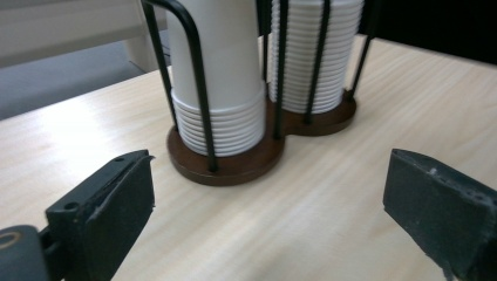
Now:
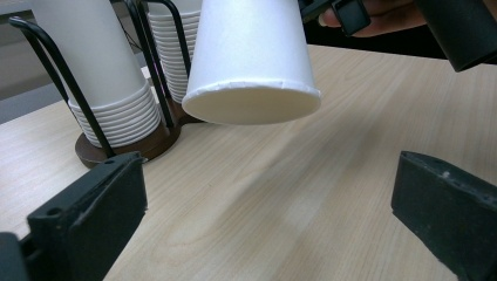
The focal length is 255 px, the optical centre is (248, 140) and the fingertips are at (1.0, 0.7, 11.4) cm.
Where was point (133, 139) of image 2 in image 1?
[237, 150]
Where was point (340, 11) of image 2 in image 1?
out of view
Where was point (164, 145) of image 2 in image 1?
[271, 163]
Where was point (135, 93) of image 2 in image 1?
[253, 98]
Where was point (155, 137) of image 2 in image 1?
[262, 151]
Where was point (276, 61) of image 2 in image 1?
out of view
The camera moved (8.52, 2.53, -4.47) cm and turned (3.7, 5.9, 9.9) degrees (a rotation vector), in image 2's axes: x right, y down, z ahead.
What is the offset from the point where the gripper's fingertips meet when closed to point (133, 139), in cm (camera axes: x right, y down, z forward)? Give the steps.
Same point in image 1: (237, 150)
Lens distortion: small
With the camera's turn undone = (237, 150) rotated by (-3.7, -5.9, -9.9) degrees = (214, 171)
Parallax in x = 214 − 133 = 81 px
Pixels from centre = 214 − 248 = -34 px
Depth = (focal length × move right − pixels from centre × move ahead) ÷ parallax = (255 × 8.52 − (-34) × (-4.47)) ÷ 81 = (2172.6 − 151.98) ÷ 81 = 2020.62 ÷ 81 = 24.9 cm
Right of the camera = (x − centre x) × depth ÷ focal length = (133 − 248) × 24.9 ÷ 255 = -11.2 cm
Down from the camera = (y − centre y) × depth ÷ focal length = (139 − 140) × 24.9 ÷ 255 = -0.1 cm
Offset = (right, down, depth) − fingertips = (-11.2, -0.1, 24.9) − (1.0, 0.7, 11.4) = (-12.2, -0.8, 13.5) cm
Between the fingers? no
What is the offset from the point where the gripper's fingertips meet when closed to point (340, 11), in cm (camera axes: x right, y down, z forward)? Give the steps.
Same point in image 1: out of view, so can't triangulate
Depth by eye ≈ 18.8 cm
Right of the camera ≈ 6.8 cm
Down from the camera ≈ -9.7 cm
Offset = (right, down, depth) − fingertips = (6.8, -9.7, 18.8) − (1.0, 0.7, 11.4) = (5.8, -10.4, 7.4) cm
Between the fingers? no
